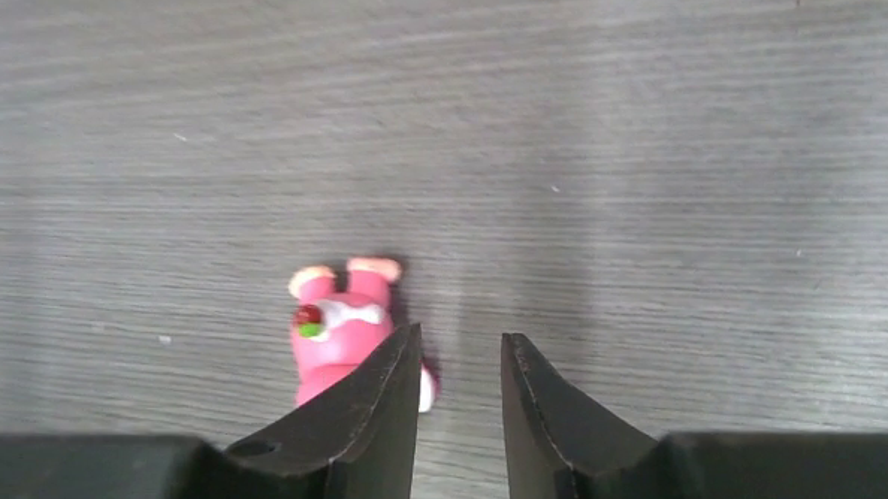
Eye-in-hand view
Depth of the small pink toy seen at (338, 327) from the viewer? around 174 millimeters
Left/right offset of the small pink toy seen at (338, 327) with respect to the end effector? left by 36 millimeters
